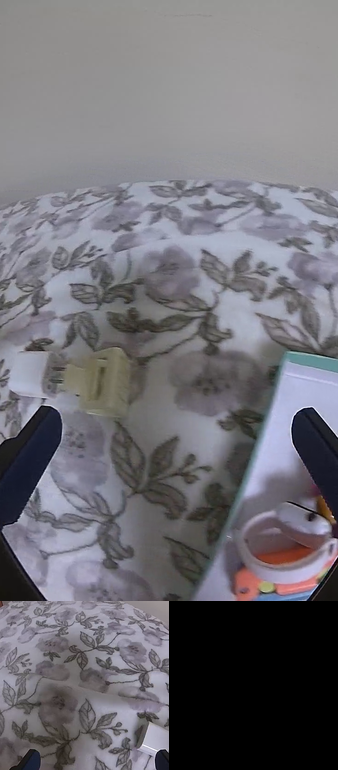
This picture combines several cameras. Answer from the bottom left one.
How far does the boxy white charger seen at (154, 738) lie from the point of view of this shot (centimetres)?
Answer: 17.0 centimetres
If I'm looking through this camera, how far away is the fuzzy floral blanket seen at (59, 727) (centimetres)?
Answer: 20.5 centimetres
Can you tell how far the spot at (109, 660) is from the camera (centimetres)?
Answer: 27.1 centimetres
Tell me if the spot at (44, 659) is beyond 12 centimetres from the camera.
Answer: yes
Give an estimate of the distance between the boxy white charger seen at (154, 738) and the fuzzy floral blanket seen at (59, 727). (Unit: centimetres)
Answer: 13.6 centimetres
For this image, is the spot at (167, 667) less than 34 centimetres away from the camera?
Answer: yes
